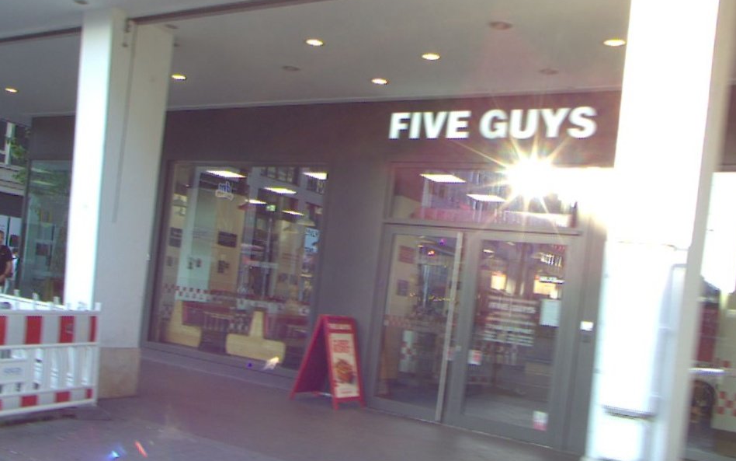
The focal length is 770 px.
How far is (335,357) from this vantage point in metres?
10.0

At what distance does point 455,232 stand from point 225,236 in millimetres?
7614

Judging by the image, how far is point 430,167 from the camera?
1029cm

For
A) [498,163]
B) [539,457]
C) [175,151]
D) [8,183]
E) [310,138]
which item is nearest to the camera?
[539,457]

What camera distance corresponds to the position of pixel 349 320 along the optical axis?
10446 millimetres

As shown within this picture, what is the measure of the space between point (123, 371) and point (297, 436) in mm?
2337

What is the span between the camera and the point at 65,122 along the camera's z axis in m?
14.5

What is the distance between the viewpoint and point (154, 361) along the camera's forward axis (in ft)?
40.4

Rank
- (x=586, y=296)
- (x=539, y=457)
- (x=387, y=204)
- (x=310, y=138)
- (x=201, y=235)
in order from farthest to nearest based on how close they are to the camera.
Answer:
1. (x=201, y=235)
2. (x=310, y=138)
3. (x=387, y=204)
4. (x=586, y=296)
5. (x=539, y=457)

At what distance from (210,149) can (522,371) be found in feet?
34.1

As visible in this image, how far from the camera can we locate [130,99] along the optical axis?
864 centimetres

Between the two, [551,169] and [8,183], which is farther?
[8,183]

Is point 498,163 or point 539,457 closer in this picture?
point 539,457

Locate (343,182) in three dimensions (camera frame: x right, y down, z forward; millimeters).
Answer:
(-359, -643, 10980)

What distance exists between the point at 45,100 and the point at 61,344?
7.90 meters

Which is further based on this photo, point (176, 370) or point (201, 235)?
point (201, 235)

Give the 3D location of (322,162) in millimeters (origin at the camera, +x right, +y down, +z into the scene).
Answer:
(-669, -934, 11283)

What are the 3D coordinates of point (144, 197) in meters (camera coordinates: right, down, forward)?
(-2.58, -0.36, 8.83)

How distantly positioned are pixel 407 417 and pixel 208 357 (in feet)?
12.3

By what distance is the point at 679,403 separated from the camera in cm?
538

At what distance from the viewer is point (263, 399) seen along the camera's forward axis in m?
9.75

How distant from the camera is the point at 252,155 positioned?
11.9 m

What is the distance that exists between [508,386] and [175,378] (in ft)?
21.9
